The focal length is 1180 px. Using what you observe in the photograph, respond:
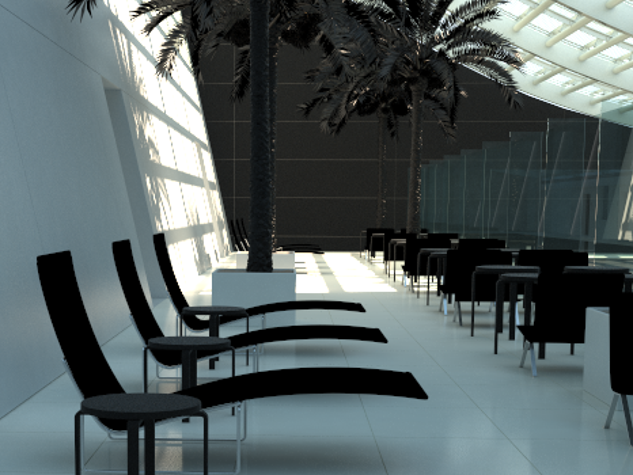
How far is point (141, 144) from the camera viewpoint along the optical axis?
19.5 meters

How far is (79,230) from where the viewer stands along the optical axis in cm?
1212

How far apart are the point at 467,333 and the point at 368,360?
2.85 meters

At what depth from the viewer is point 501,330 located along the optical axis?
1366cm

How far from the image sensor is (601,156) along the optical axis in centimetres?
1406

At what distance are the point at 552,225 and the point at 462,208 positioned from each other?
851 cm

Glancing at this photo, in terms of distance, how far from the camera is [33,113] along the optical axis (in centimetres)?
1111

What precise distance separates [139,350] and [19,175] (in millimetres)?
2434

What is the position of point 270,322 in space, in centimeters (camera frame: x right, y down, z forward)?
(-54, 101, 1405)

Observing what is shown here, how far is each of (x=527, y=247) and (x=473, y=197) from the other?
574 centimetres

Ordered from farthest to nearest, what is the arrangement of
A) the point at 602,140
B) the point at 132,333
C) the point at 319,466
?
the point at 602,140 > the point at 132,333 > the point at 319,466

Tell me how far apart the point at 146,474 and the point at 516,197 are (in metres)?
14.8

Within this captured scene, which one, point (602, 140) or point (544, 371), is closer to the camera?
point (544, 371)

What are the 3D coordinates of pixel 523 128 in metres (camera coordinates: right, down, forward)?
(6.61, -3.43, 39.33)

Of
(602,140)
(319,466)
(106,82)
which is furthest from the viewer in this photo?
(106,82)

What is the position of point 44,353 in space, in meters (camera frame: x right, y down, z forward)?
(-2.18, 0.93, 9.32)

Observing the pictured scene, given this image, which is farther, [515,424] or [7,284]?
[7,284]

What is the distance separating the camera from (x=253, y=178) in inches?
573

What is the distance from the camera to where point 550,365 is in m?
10.8

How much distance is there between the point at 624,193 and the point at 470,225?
37.3 ft

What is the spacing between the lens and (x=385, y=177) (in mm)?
36151

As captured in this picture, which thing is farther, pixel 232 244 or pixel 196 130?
pixel 232 244

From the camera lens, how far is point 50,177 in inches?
443
